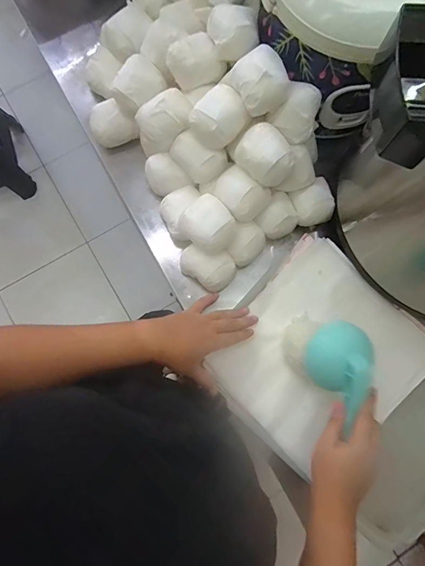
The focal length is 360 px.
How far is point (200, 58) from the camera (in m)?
0.513
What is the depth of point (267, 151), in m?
0.484
